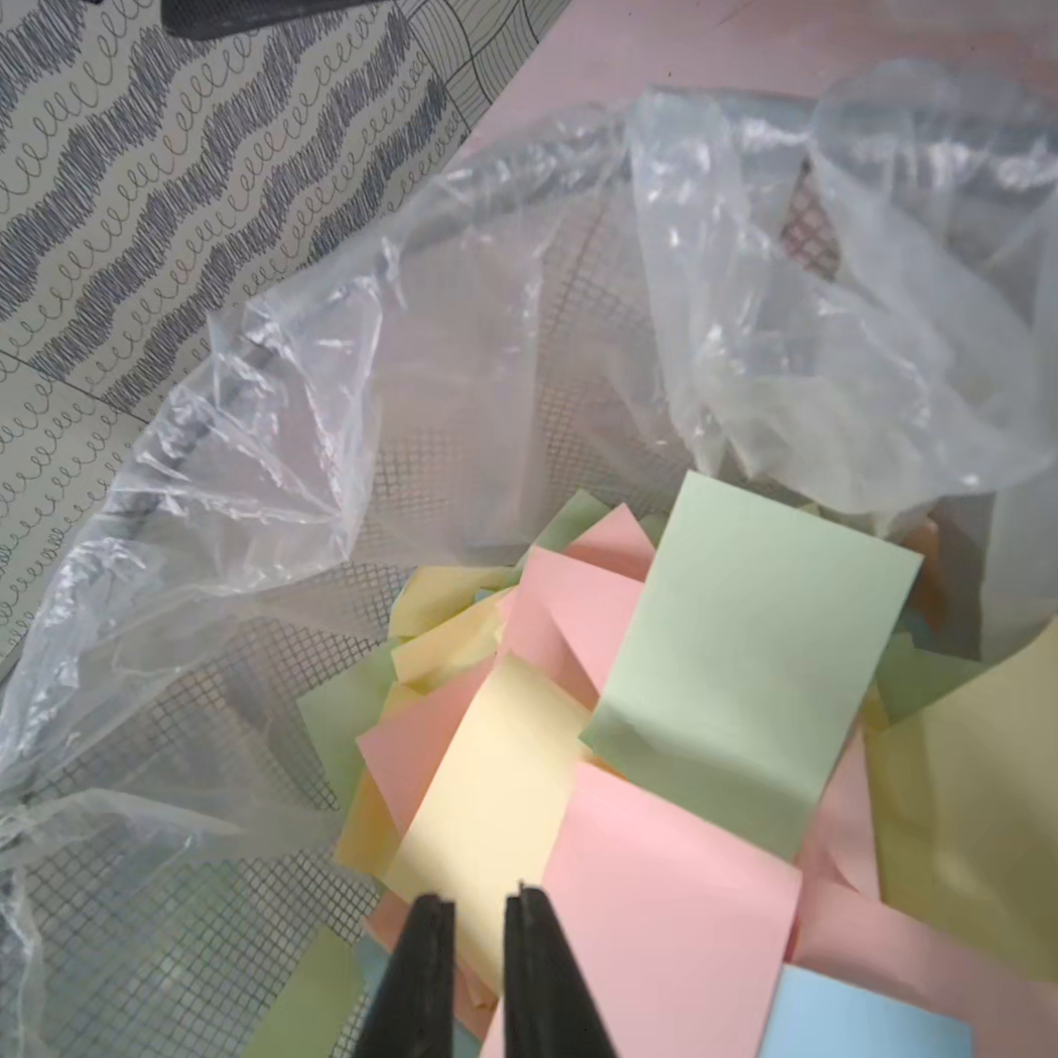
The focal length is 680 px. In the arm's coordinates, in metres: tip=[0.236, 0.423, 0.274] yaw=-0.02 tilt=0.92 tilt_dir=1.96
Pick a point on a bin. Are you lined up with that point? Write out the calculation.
Bin: pixel (143, 535)
Going straight down, the gripper lands at: (618, 885)
Gap right in the image: about -0.079 m
Gap up in the image: about 0.066 m
Image right, in the arm's axes = (cos(yaw), sin(yaw)) = (cos(-0.02), sin(-0.02)) = (1.000, -0.020)
Image up, in the arm's axes = (-sin(yaw), cos(yaw)) = (0.020, 1.000)
Move = gap right * image right + gap up * image up = -0.079 * (1.000, -0.020) + 0.066 * (0.020, 1.000) = (-0.078, 0.068) m
Goal = tip + move = (0.236, 0.423) + (-0.078, 0.068) = (0.158, 0.491) m
Length of the move = sqrt((-0.078)^2 + 0.068^2) = 0.103 m
Lined up (within 0.02 m)? 0.103 >= 0.02, so no
